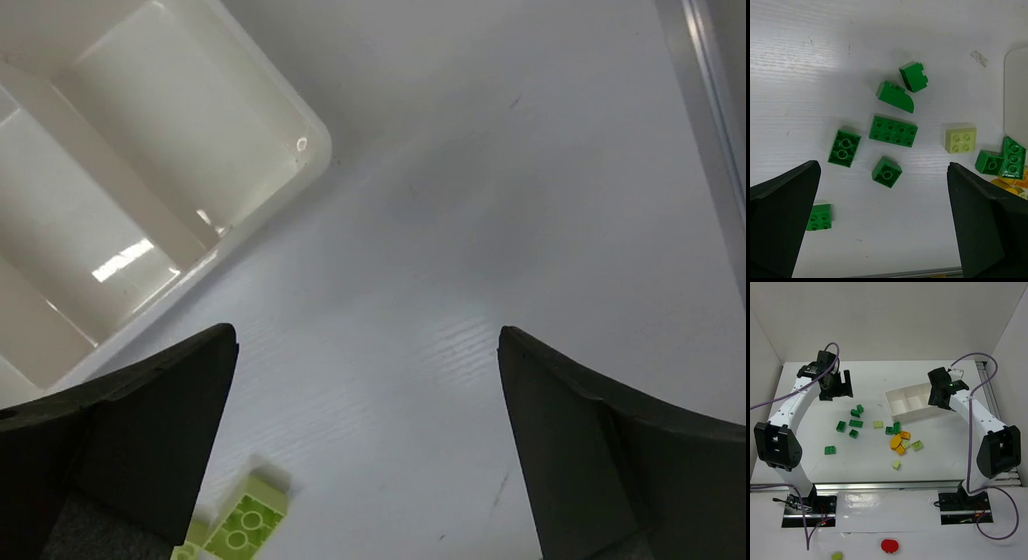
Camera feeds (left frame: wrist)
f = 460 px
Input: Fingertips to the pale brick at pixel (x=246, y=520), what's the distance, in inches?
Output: I estimate 8.2 in.
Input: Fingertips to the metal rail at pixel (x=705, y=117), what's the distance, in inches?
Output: I estimate 12.2 in.
